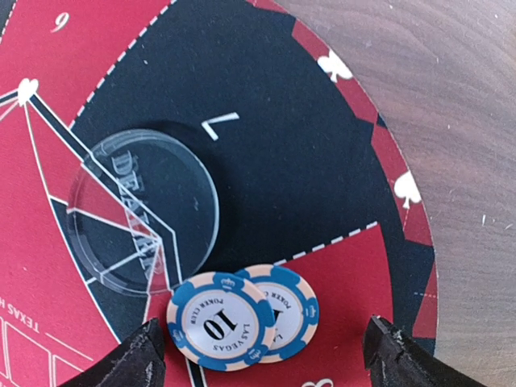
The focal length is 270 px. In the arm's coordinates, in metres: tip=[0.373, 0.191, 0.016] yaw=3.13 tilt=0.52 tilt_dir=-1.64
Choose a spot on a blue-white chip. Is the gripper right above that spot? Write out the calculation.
Blue-white chip: at (291, 296)
Where the gripper would land: (266, 337)
Gap right in the image ~ 0.010 m
Gap up in the image ~ 0.017 m
Image right, in the arm's axes = (cos(yaw), sin(yaw)) = (cos(3.13), sin(3.13)) = (-1.000, 0.012)
Image up, in the arm's axes = (-sin(yaw), cos(yaw)) = (-0.012, -1.000)
Move = gap right * image right + gap up * image up = 0.010 * (-1.000, 0.012) + 0.017 * (-0.012, -1.000) = (-0.010, -0.017) m
Goal = tip + move = (0.373, 0.191) + (-0.010, -0.017) = (0.363, 0.174) m
Length of the move = sqrt((-0.010)**2 + (-0.017)**2) = 0.01972 m
Lined up (within 0.02 m)? 0.01972 < 0.02, so yes
